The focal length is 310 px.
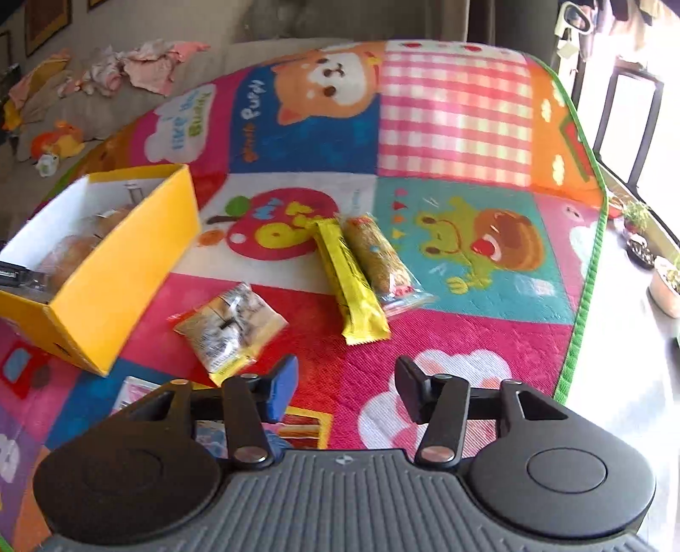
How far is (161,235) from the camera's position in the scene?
24.1cm

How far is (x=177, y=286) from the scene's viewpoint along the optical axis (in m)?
0.252

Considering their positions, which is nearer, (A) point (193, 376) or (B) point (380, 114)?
(A) point (193, 376)

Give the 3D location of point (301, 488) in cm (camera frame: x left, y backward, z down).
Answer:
(0.8, -4.8, 3.6)

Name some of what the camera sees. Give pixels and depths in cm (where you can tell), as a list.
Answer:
- yellow bar (351,285): 22.5 cm
- small snack packet (230,327): 20.0 cm
- flat Volcano pack (204,425)
- colourful cartoon play mat (455,128): 33.5 cm
- clear-wrapped grain bar (378,259)

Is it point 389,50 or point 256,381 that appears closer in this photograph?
point 256,381

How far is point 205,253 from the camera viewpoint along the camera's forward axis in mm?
285

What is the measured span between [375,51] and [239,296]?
36.9 centimetres

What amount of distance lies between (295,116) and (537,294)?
1.118 feet

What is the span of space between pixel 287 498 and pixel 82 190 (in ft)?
1.293

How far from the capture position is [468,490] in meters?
0.046

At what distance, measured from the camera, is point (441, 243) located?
0.297 m

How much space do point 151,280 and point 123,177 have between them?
0.462ft

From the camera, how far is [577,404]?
0.173 meters

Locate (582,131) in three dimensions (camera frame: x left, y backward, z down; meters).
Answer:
(-0.324, -0.305, -0.212)

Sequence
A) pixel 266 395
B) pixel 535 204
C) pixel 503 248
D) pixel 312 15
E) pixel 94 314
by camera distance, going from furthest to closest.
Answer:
pixel 312 15
pixel 535 204
pixel 503 248
pixel 94 314
pixel 266 395

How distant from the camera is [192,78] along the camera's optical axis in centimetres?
87.2

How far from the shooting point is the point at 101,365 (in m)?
0.177
